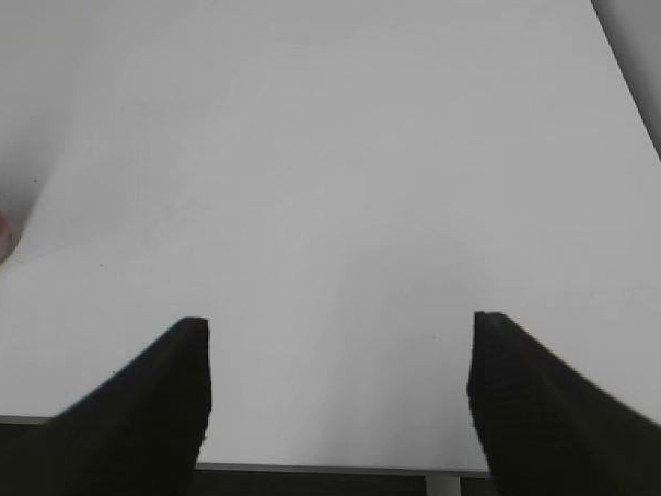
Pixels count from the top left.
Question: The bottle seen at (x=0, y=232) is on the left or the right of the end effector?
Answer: Left

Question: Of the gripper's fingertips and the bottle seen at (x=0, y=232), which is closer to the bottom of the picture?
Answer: The gripper's fingertips

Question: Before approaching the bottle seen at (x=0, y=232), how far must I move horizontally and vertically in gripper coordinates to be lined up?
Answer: Left 10.1 inches / down 3.6 inches

